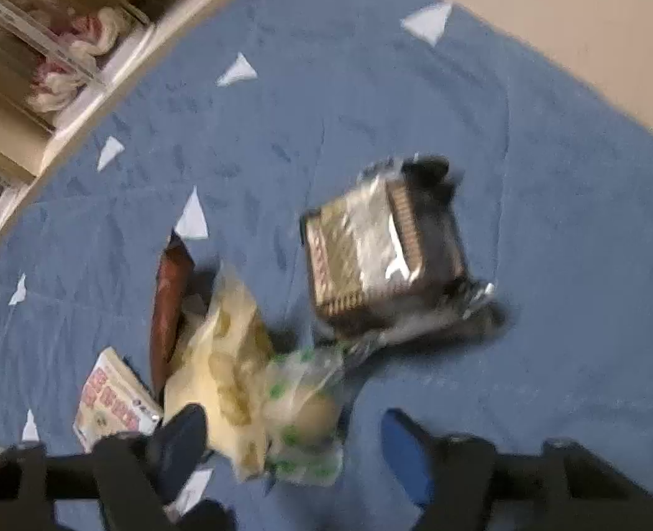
1. Distance from camera: which is greater, the point at 91,81 or the point at 346,89?
the point at 91,81
2. depth from camera for the point at 562,2
Answer in metres.
about 0.249 m
3. the depth at the point at 468,68? Answer in metres.
about 0.237 m
4. hey which is further back, the point at 155,46 or the point at 502,486
the point at 155,46
5. Determine the distance from the point at 155,46 to the point at 502,486. Answer in metres.
about 0.533 m
6. How far back from the lens is the point at 505,121? Answer in metres.
about 0.213 m
